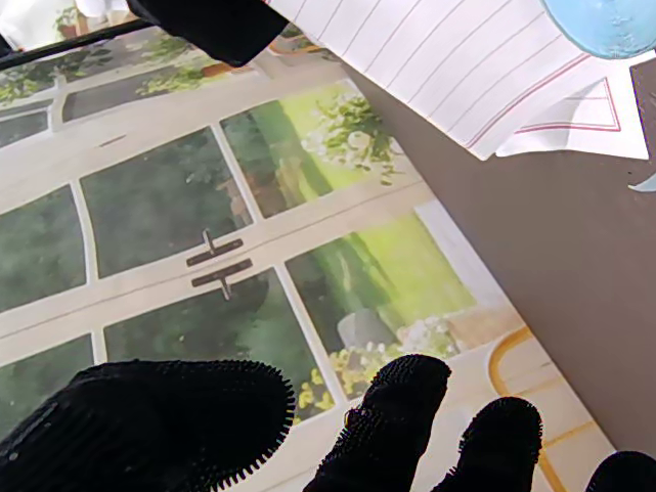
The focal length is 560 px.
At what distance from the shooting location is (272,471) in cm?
50.9

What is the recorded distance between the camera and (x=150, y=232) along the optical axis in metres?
0.736

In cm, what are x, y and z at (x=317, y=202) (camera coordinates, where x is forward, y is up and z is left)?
(71.5, 5.4, 1.0)

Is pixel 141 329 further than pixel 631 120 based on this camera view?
Yes

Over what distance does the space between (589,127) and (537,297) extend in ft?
0.778

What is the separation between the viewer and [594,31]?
17.5cm

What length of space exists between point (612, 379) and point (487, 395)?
0.129m

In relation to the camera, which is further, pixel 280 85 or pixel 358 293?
pixel 280 85

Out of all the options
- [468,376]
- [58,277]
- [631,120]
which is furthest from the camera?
[58,277]

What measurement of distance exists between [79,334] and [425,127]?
1.467 ft

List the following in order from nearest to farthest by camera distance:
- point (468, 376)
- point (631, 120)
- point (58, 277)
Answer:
point (631, 120) → point (468, 376) → point (58, 277)

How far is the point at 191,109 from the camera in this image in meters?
0.900

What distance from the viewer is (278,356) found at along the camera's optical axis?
58.4 centimetres

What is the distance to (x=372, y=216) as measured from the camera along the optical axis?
68.5cm

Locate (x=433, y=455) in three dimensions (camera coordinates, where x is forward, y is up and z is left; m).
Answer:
(0.492, -0.190, -0.096)

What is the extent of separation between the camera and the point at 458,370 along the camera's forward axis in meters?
0.545

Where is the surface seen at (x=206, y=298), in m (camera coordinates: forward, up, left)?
(0.650, -0.059, 0.133)

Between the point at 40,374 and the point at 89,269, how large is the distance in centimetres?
13.9

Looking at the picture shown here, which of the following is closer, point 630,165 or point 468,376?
point 630,165

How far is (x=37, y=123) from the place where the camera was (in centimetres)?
95.6

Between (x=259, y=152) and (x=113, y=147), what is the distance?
0.230 meters

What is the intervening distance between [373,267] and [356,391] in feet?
0.494

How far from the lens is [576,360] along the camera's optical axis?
1.590 feet
